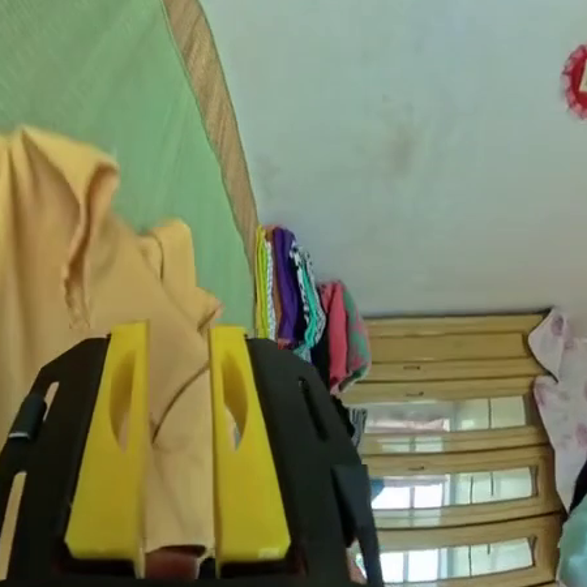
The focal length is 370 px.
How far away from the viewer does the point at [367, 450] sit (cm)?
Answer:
181.1 cm
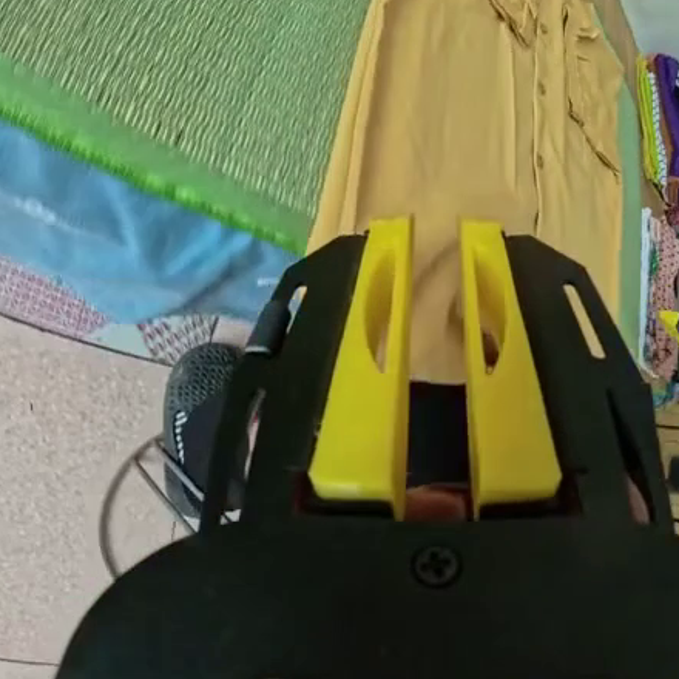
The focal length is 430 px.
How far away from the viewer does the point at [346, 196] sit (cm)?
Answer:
23.2 cm
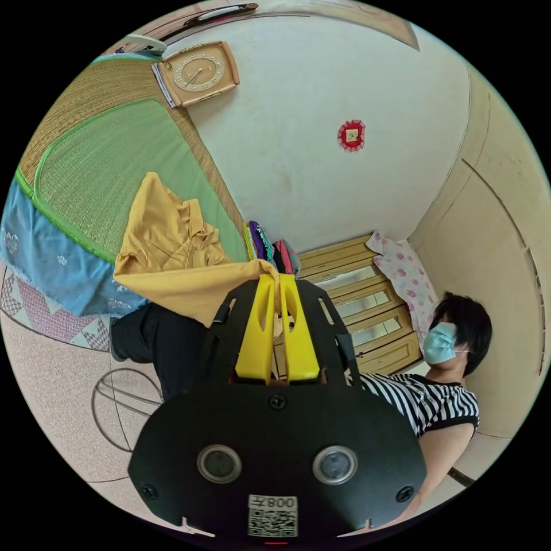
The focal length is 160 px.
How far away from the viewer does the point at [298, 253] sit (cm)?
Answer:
226.2 cm
